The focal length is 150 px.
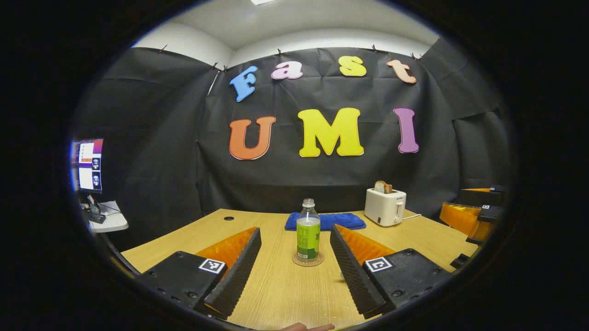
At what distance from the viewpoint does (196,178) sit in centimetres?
79.2

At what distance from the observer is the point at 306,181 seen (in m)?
0.705

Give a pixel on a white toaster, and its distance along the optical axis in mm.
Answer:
[384,207], 462 mm

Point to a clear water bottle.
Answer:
(308, 230)

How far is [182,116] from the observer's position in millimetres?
690

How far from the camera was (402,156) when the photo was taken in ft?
2.034

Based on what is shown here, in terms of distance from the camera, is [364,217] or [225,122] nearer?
[364,217]

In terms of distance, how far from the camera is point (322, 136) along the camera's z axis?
70.4 cm

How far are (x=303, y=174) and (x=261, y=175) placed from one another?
0.718 ft

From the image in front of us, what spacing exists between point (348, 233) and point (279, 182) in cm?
61.6

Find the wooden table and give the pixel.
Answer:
(285,294)

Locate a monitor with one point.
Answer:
[85, 164]

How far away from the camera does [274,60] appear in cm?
81.6

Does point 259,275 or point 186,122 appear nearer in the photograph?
point 259,275

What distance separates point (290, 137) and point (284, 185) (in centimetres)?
28.0

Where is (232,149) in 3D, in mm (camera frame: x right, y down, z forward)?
(-356, -125, 792)

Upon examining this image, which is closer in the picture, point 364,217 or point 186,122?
point 364,217

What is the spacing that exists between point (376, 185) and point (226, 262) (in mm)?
669

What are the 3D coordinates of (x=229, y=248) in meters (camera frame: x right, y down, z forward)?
(-0.054, 0.076, 0.098)

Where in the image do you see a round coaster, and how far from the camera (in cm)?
[308,259], 30.0 cm

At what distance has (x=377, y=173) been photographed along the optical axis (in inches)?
25.64

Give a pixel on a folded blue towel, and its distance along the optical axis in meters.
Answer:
(326, 221), 0.547 meters

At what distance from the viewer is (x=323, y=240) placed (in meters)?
0.427
